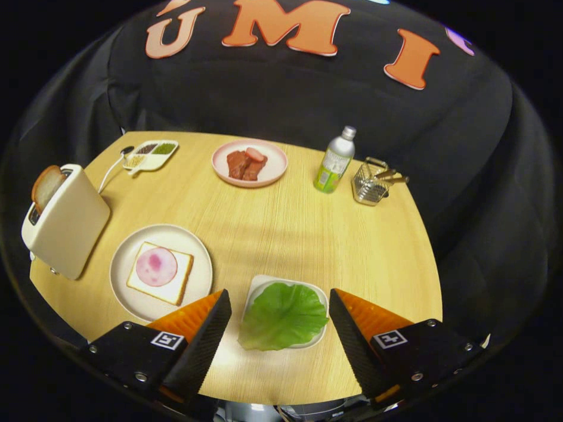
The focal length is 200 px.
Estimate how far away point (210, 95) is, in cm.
58.0
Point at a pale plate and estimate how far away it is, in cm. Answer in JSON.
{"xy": [166, 235], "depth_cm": 33.0}
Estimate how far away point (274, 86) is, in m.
0.523
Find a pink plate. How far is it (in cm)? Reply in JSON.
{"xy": [272, 172], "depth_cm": 50.9}
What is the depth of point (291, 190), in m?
0.484
